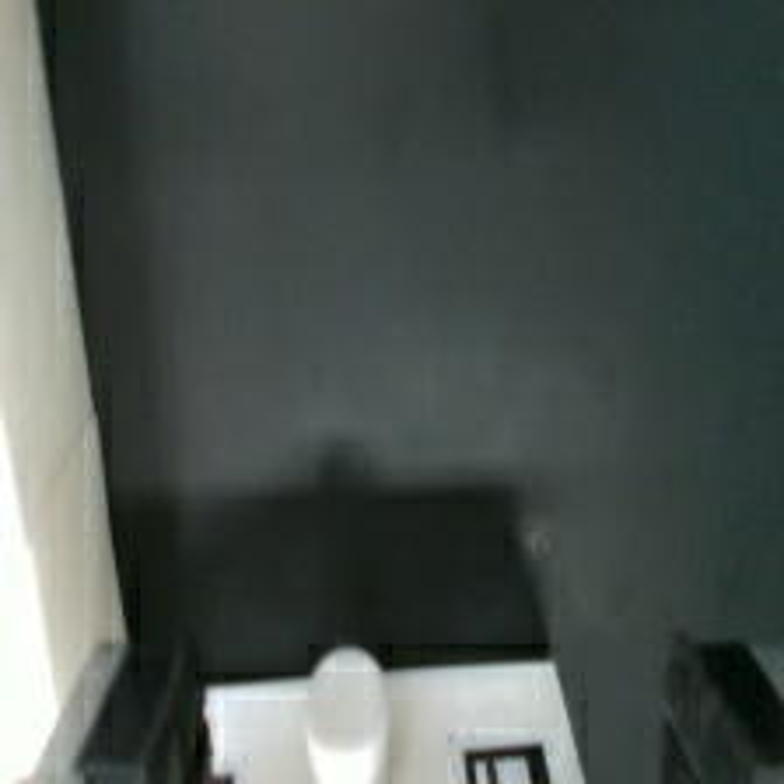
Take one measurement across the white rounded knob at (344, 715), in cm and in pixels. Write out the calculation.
Physical size: about 1.8 cm
Edges: (306, 715), (386, 715)
Apparent size = 386 - 306 = 80 px
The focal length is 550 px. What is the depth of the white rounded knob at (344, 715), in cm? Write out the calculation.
Distance from the camera = focal length * physical size / apparent size = 550 * 1.8 / 80 = 12.4 cm
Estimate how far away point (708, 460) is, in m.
0.14
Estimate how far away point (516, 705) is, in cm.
14.6
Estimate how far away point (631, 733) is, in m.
0.16
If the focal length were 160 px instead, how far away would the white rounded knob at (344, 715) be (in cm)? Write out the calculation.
Distance from the camera = focal length * physical size / apparent size = 160 * 1.8 / 80 = 3.6 cm
